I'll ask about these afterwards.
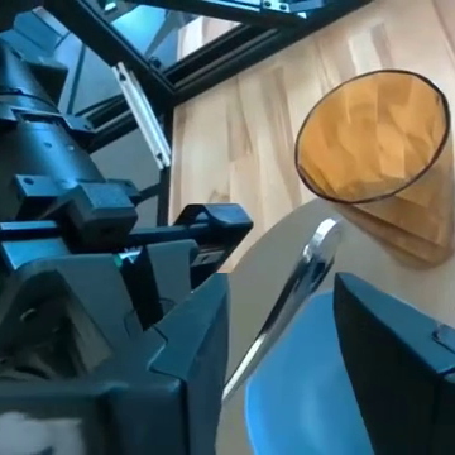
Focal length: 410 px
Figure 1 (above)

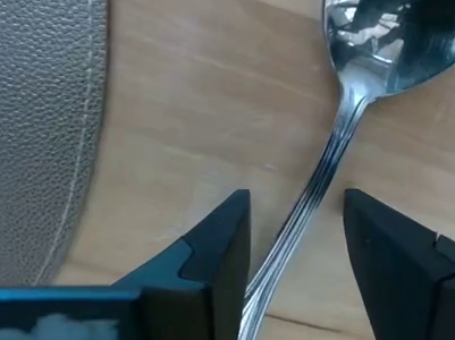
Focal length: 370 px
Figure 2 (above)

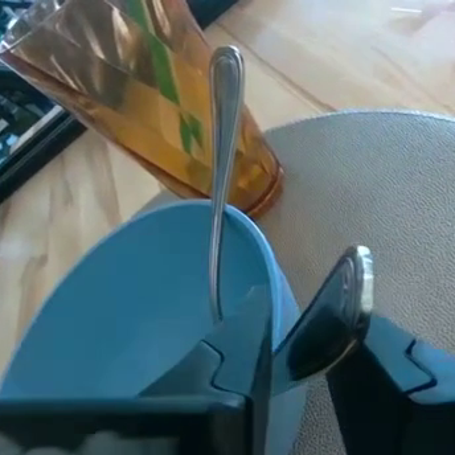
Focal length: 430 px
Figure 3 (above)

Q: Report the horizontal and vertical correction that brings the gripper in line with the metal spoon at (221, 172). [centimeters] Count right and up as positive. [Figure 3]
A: (-2.8, +1.7)
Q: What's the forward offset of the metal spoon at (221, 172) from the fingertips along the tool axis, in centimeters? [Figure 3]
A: 8.2
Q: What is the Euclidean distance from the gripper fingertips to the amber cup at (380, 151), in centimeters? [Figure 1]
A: 20.2
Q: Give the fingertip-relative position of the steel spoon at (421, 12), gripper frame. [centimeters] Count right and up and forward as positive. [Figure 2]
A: (+2.3, +5.5, -0.8)
